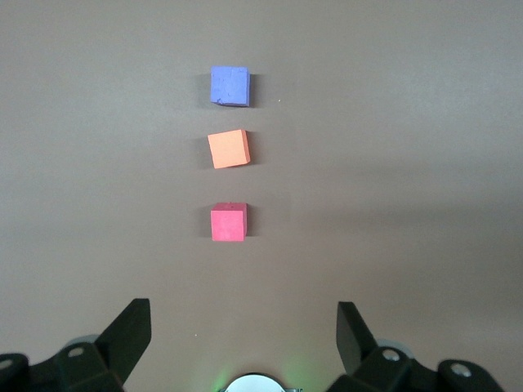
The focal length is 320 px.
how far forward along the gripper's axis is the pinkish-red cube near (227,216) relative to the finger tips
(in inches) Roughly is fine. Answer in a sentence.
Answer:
Projected onto the approach axis, the distance from the fingertips to the pinkish-red cube near (227,216) comes to 17 inches.
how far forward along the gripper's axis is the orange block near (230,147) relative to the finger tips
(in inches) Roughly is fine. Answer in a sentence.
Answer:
Projected onto the approach axis, the distance from the fingertips to the orange block near (230,147) comes to 16 inches.
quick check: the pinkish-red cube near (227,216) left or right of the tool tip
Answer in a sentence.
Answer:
The pinkish-red cube near (227,216) is positioned to the gripper's left.
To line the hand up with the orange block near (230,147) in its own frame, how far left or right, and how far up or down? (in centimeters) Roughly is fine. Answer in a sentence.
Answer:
Move the gripper 5 centimeters to the left and 12 centimeters up.
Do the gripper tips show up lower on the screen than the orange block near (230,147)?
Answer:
Yes.
